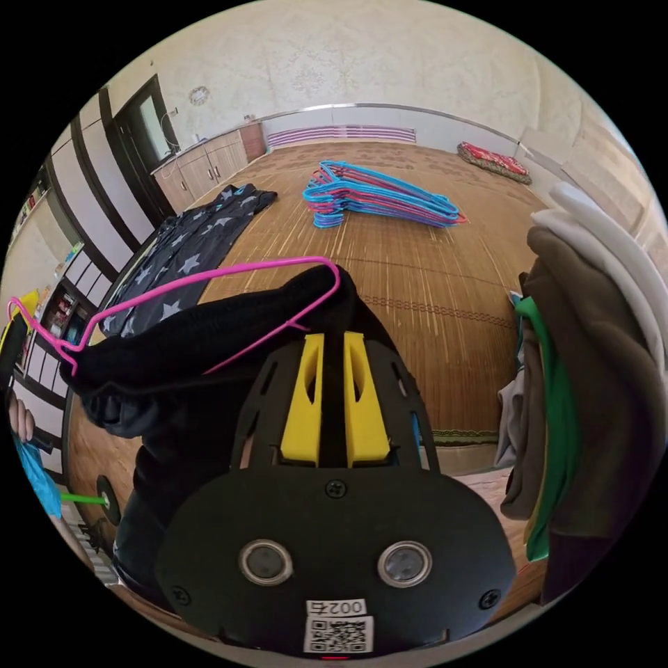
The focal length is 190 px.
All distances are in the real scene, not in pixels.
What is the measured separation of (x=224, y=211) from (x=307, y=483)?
754 mm

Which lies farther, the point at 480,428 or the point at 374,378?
the point at 480,428

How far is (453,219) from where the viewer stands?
0.301m

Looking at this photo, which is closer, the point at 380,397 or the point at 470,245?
the point at 380,397

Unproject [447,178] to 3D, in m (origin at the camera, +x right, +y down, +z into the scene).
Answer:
(0.491, -0.700, 0.604)

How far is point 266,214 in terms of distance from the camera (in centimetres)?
45.7

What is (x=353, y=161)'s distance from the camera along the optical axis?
2.359 feet

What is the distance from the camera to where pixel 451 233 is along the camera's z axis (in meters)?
0.371

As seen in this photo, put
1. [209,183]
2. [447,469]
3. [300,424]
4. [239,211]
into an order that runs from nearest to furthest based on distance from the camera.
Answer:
[300,424] < [447,469] < [239,211] < [209,183]

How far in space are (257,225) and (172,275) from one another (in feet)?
0.827

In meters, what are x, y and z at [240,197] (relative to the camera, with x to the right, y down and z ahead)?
(-0.355, -0.510, 0.555)

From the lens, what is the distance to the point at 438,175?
0.622m

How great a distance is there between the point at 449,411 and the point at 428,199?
41.8 centimetres

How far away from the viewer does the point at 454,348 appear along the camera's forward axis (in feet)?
0.779

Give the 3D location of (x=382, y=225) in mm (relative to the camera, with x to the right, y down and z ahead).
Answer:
(102, -250, 387)

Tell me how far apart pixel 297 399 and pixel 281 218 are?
0.499 metres

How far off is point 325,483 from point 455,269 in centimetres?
38.5

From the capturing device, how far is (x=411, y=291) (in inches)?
11.28

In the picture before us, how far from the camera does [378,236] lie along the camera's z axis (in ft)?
1.197

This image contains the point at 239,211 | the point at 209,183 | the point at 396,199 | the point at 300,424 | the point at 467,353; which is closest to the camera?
the point at 300,424

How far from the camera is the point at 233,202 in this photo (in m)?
0.546

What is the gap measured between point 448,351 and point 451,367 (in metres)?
0.023

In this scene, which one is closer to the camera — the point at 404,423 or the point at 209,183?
the point at 404,423
